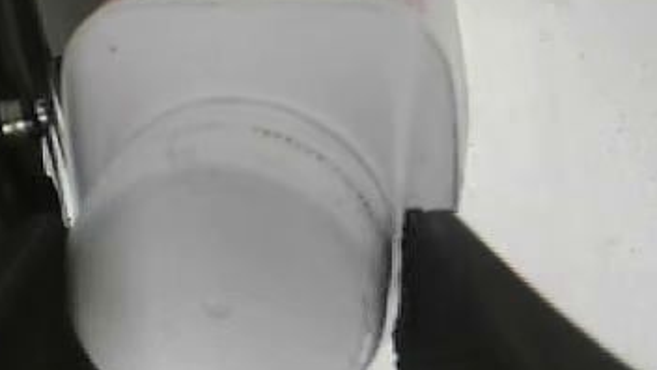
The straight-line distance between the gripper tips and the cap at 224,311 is 0.7 inches.
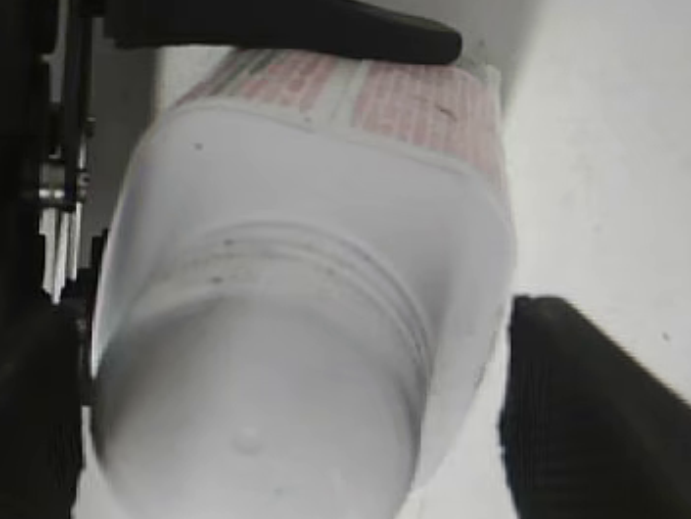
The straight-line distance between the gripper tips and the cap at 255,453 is 0.6 inches.
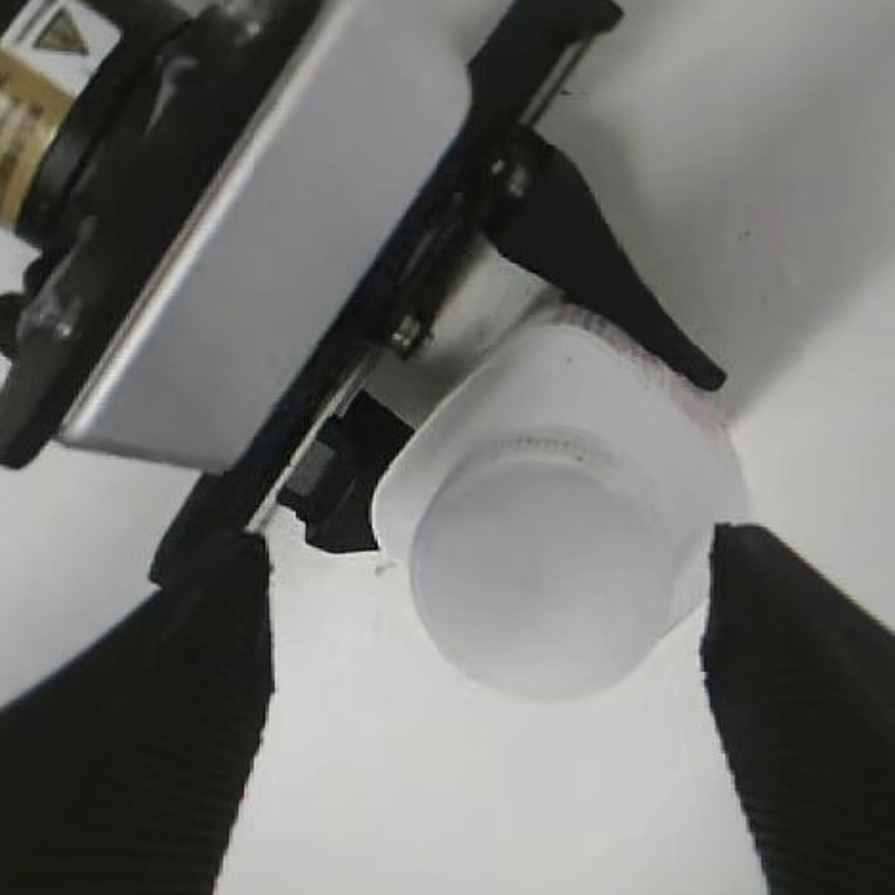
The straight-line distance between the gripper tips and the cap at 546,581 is 0.6 inches.
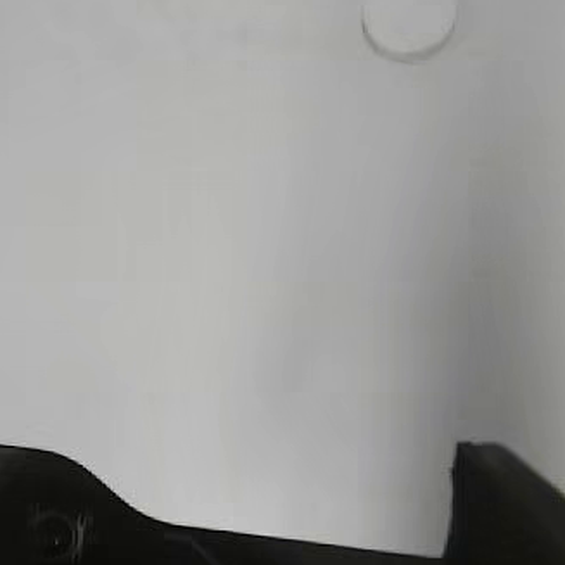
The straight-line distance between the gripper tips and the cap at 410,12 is 12.0 inches.
